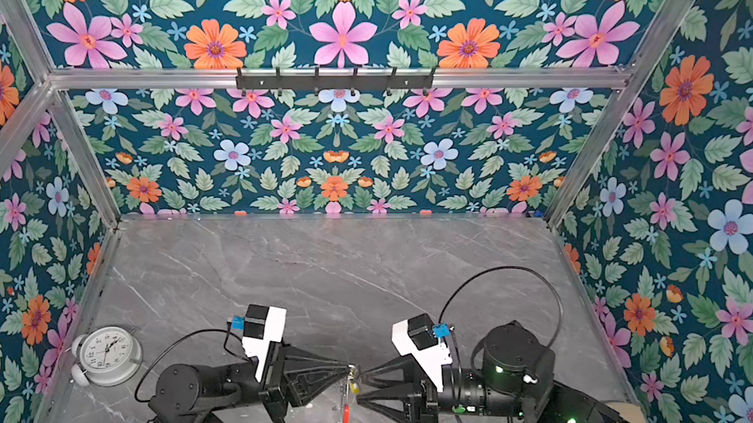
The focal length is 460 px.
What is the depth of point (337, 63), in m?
0.944
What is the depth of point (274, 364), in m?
0.570
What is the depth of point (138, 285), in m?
1.095
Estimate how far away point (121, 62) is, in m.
0.938
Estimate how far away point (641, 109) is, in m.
0.952
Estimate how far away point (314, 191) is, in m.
1.212
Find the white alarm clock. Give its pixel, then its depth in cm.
(103, 356), 92.7 cm
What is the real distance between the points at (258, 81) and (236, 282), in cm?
45.4
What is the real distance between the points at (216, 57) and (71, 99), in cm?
34.6
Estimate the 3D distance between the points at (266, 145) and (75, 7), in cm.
45.7
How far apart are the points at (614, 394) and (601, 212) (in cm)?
42.1
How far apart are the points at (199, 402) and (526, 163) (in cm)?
99.2
